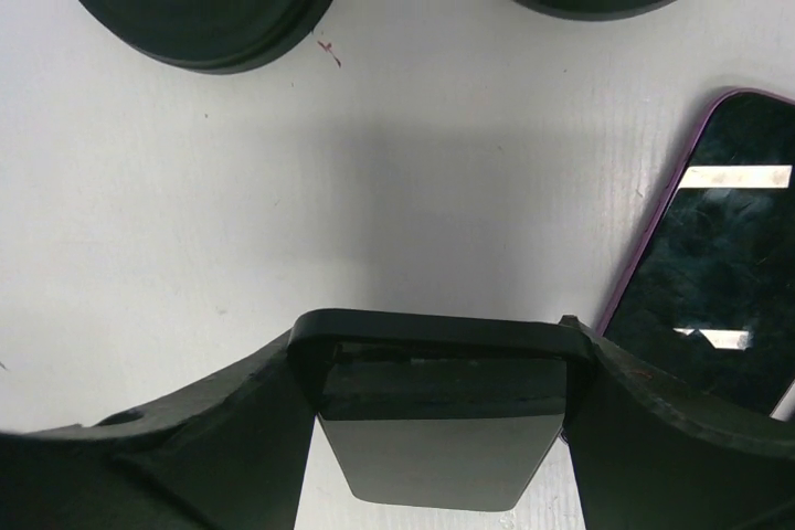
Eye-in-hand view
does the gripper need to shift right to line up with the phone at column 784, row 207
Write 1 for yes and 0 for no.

1

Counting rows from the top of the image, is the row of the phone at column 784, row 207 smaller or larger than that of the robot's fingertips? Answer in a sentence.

The row number is smaller for the phone at column 784, row 207.

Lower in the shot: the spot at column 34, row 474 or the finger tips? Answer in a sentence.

The spot at column 34, row 474 is lower in the shot.

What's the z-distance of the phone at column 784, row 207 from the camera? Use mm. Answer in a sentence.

From where the picture was taken, the phone at column 784, row 207 is about 158 millimetres away.

